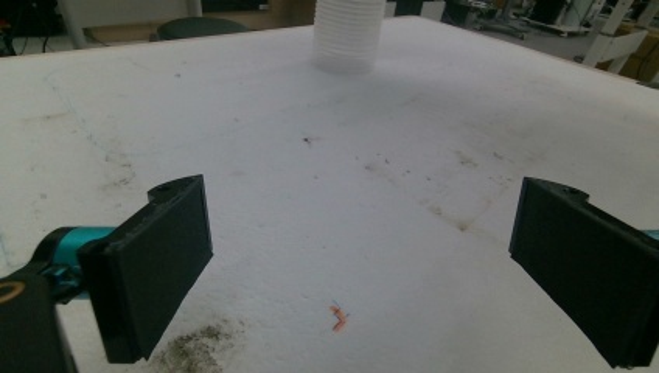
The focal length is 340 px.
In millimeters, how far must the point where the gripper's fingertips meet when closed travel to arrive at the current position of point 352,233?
65

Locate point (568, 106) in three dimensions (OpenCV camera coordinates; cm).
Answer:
(26.7, -9.0, 37.5)

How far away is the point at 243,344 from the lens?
0.404 ft

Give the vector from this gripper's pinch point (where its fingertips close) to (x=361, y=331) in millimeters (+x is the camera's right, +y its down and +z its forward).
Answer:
(3, 50, 19)

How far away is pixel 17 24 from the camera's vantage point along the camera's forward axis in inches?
71.76

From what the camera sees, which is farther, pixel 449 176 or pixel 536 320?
pixel 449 176

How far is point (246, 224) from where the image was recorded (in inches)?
6.76

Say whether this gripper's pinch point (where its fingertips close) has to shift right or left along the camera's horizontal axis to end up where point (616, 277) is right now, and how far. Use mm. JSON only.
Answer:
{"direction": "right", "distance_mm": 47}

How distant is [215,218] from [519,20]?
493.4cm

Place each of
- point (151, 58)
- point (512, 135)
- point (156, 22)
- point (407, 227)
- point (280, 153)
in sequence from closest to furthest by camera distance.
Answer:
point (407, 227) < point (280, 153) < point (512, 135) < point (151, 58) < point (156, 22)

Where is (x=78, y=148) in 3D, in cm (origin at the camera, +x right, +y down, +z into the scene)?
(-15.4, -2.3, 20.5)

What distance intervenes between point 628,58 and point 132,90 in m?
3.38

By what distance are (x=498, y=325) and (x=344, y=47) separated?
0.937 feet

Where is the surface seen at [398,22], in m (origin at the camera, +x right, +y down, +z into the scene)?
(0.131, -0.313, 0.641)

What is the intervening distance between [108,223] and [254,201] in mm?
70

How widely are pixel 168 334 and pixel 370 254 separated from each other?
0.305 ft

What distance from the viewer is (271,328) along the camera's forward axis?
0.424 ft

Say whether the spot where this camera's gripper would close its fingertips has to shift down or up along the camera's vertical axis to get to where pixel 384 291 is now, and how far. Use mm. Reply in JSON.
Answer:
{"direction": "down", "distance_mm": 39}

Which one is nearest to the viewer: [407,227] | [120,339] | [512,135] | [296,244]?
[120,339]

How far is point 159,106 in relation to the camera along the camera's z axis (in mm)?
261

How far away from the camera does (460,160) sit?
250 mm

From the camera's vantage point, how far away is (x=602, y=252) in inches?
2.74

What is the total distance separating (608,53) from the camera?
227.0 cm

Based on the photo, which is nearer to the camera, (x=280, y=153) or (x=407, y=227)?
(x=407, y=227)

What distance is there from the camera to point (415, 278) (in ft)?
0.52

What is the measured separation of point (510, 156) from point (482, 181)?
5.5 cm

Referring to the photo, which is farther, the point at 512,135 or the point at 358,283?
the point at 512,135
